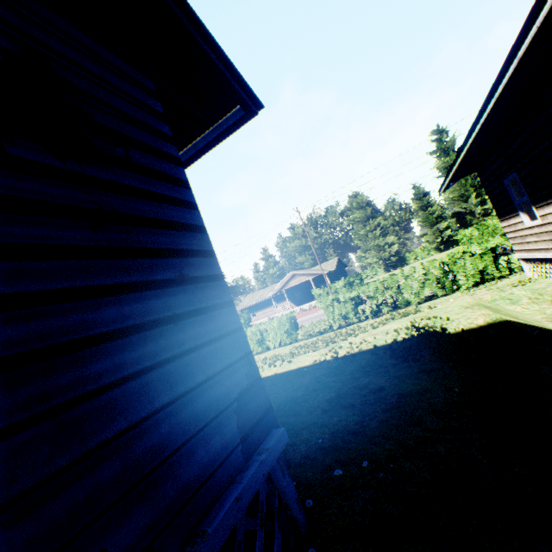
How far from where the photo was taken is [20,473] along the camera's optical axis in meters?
0.97

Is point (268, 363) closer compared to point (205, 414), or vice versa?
point (205, 414)

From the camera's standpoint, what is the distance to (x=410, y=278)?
13.5m

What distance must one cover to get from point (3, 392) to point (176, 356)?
80 cm

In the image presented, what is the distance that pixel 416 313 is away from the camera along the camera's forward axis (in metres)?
8.49

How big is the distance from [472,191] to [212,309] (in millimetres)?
82323

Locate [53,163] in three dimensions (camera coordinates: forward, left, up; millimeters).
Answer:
(1510, 1215, 616)

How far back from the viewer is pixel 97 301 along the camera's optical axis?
1427mm

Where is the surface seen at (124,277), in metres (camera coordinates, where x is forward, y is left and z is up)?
(1.62, 0.89, -0.01)

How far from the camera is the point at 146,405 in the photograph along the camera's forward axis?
4.72 ft

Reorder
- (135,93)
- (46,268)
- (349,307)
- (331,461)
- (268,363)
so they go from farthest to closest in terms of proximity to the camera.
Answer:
(349,307), (268,363), (331,461), (135,93), (46,268)

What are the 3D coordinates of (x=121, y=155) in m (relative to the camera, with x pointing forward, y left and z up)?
(1.96, 1.10, 0.85)

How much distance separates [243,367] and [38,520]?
1385 millimetres

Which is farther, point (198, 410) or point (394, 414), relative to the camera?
point (394, 414)

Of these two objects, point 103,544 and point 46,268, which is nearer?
point 103,544

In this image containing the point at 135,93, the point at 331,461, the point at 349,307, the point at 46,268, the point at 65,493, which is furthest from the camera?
the point at 349,307

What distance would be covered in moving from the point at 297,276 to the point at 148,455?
4293 centimetres

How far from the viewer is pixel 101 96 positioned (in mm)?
2012

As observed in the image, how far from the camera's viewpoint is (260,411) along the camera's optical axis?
7.22 feet

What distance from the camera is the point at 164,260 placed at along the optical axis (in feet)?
6.33

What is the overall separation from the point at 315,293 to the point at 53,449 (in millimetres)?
32820

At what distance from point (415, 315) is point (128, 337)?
26.8ft

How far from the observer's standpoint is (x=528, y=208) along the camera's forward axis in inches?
390
